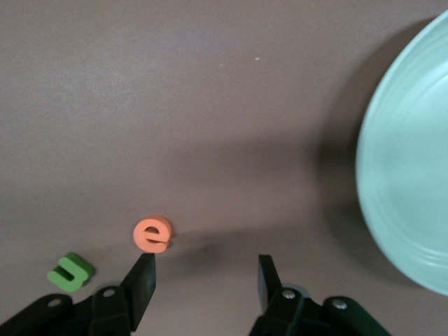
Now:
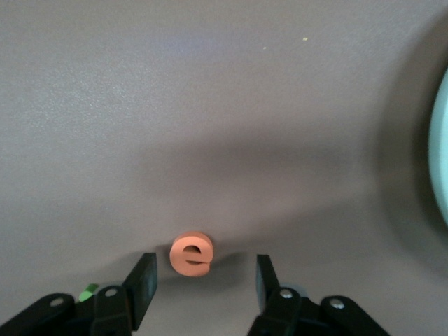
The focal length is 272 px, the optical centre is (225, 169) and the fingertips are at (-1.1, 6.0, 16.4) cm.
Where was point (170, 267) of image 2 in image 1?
[133, 242]
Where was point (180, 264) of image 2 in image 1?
[142, 241]
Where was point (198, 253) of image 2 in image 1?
[157, 234]
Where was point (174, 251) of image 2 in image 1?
[137, 230]
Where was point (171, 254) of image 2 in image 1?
[135, 232]
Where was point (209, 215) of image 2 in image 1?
[169, 203]
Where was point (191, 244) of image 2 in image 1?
[152, 226]
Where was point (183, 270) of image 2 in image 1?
[143, 246]
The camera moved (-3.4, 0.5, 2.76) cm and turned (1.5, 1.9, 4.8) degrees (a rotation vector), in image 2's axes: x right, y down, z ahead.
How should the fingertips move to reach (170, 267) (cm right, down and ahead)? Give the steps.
In image 1: (133, 242)
Lens distortion: small
Without the rotation = (133, 242) rotated by (-1.5, -1.9, -4.8) degrees = (129, 259)
Shift in x = 129 − 170 = -41 px
Pixels from centre = 129 − 225 = -96 px
Depth = (focal length × move right − pixels from centre × move ahead) / shift = (272 × (-3.4) − (-96) × 2.76) / (-41) = (-924.8 − (-264.96)) / (-41) = -659.84 / (-41) = 16.1 cm
Right of the camera = (x − centre x) × depth / focal length = (170 − 225) × 16.1 / 272 = -3.3 cm
Down from the camera = (y − centre y) × depth / focal length = (267 − 169) × 16.1 / 272 = 5.8 cm
From the fingertips = (right, down, depth) − fingertips = (-3.3, 5.8, 16.1) − (-1.1, 6.0, 16.4) = (-2.2, -0.2, -0.3) cm
Would closing now pinch that exact spot? maybe
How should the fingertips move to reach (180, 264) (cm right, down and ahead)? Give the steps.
In image 1: (142, 241)
Lens distortion: small
Without the rotation = (142, 241) rotated by (-1.5, -1.9, -4.8) degrees = (138, 257)
Shift in x = 138 − 180 = -42 px
Pixels from centre = 138 − 225 = -87 px
Depth = (focal length × move right − pixels from centre × move ahead) / shift = (272 × (-3.4) − (-87) × 2.76) / (-42) = (-924.8 − (-240.12)) / (-42) = -684.68 / (-42) = 16.3 cm
Right of the camera = (x − centre x) × depth / focal length = (180 − 225) × 16.3 / 272 = -2.7 cm
Down from the camera = (y − centre y) × depth / focal length = (264 − 169) × 16.3 / 272 = 5.7 cm
From the fingertips = (right, down, depth) − fingertips = (-2.7, 5.7, 16.3) − (-1.1, 6.0, 16.4) = (-1.6, -0.3, -0.1) cm
Would closing now pinch that exact spot? yes
